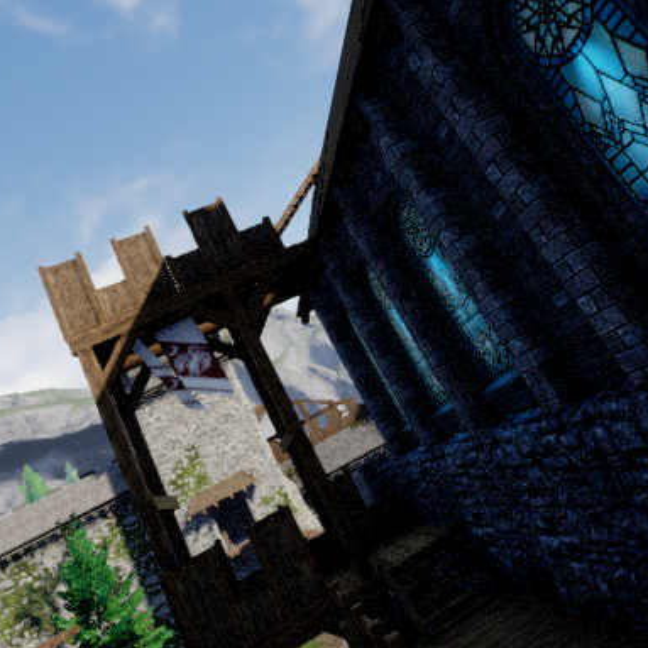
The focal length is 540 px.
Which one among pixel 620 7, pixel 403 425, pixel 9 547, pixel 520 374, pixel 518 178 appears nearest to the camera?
pixel 620 7

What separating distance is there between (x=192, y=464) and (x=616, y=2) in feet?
147

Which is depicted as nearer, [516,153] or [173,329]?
[516,153]

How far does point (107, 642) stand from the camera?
1023 inches

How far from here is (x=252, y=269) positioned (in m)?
14.4

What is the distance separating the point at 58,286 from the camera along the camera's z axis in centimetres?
1362

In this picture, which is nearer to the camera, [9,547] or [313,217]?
[313,217]

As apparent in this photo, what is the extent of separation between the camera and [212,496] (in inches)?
1739

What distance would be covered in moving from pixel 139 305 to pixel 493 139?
32.9ft

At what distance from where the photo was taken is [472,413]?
35.1 ft

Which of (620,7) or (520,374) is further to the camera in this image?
(520,374)

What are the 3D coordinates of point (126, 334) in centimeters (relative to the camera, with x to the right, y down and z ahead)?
(-498, 21, 1346)

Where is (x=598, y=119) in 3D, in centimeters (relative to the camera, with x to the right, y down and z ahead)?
(289, -218, 565)

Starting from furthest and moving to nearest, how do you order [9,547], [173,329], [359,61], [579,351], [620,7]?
[9,547]
[173,329]
[359,61]
[579,351]
[620,7]

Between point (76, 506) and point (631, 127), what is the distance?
4940 centimetres

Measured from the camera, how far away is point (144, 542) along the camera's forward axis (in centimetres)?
4576

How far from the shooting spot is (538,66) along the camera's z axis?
601 centimetres

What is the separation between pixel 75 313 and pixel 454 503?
1029cm

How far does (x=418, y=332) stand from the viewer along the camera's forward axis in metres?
11.1

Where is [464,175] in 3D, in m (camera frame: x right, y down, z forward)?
(2.09, -2.26, 8.03)

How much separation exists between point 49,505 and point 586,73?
1973 inches

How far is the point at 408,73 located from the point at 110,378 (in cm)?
966

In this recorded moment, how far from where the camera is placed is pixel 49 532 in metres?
44.7
